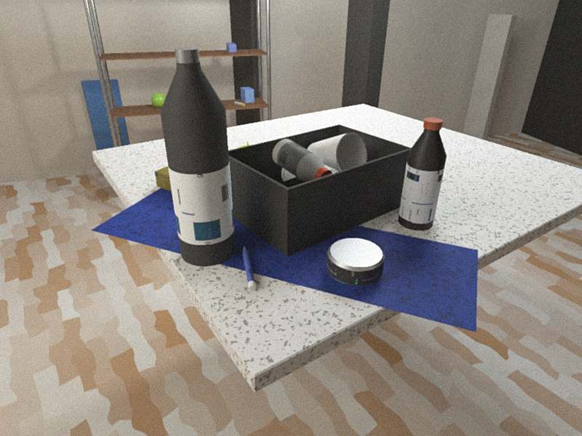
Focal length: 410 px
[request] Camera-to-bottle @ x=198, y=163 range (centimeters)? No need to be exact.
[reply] 55
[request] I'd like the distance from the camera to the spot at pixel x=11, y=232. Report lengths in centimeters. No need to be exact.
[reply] 213
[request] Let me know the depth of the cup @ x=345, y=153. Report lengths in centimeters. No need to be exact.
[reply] 84
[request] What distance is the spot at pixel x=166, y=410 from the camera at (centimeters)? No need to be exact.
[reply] 123
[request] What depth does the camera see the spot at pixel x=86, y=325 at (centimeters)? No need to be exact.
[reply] 154
